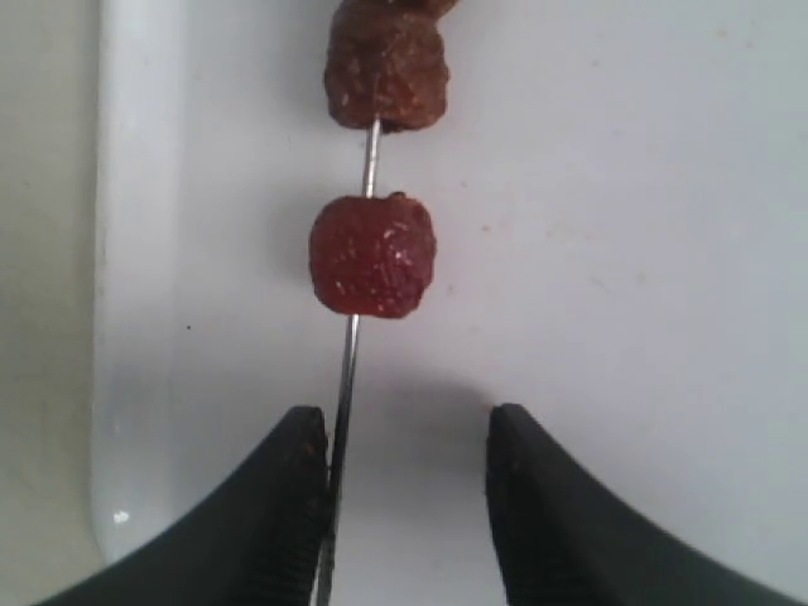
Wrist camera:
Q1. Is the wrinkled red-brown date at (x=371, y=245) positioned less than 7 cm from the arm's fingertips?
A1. Yes

